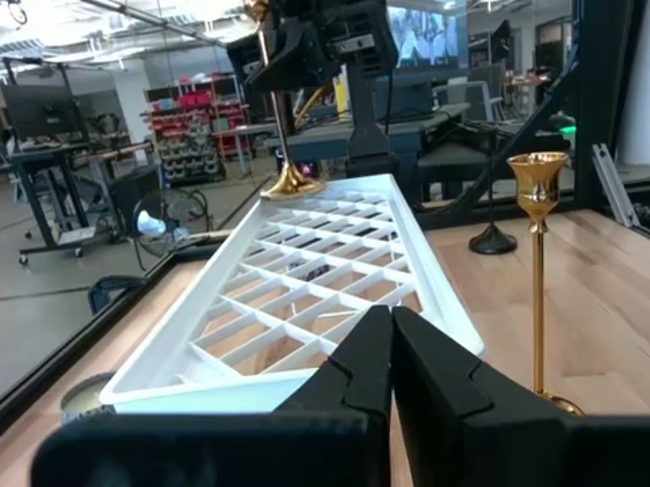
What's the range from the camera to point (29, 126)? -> 3318 millimetres
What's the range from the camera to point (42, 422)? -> 507 millimetres
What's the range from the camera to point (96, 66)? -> 4173 millimetres
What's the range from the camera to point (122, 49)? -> 4210 millimetres
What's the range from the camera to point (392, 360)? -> 79 millimetres
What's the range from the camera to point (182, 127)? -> 4251 millimetres
